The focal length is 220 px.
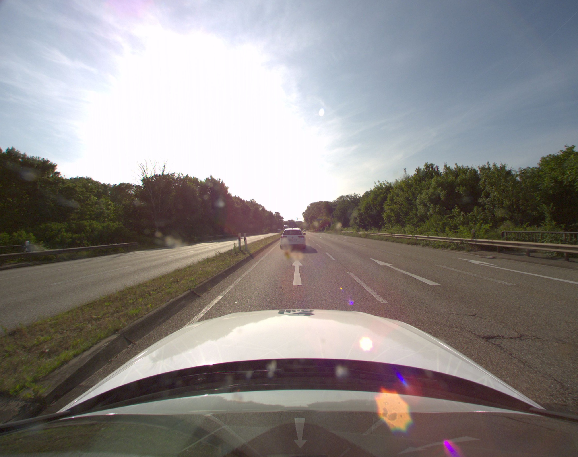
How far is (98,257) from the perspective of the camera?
15665 millimetres

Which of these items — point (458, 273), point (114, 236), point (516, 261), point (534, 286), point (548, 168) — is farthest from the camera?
point (114, 236)

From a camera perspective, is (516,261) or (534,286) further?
(516,261)

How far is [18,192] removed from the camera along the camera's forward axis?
18.9 meters

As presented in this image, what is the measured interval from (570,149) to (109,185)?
98781mm

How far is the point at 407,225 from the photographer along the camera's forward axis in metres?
22.2

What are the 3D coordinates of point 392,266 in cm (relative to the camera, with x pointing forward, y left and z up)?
(831, -383, -147)

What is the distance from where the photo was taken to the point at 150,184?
126 ft

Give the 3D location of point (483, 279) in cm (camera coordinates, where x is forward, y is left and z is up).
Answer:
(602, -530, -144)

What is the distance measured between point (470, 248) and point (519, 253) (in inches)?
76.3

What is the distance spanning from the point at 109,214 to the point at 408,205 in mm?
40741

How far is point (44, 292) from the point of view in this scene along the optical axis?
18.9 ft

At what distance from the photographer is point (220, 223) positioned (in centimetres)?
6040

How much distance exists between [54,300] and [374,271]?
8530 millimetres

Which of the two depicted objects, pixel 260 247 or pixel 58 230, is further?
pixel 58 230

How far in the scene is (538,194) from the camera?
40.7 ft

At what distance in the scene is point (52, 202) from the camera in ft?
69.8

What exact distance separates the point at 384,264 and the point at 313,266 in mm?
2938

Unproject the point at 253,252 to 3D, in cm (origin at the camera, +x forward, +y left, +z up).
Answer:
(1239, 224, -142)

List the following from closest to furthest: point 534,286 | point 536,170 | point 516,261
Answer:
point 534,286 < point 516,261 < point 536,170

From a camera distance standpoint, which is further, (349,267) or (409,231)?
(409,231)

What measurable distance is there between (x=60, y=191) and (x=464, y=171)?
131 ft

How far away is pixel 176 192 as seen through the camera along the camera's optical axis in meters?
37.3
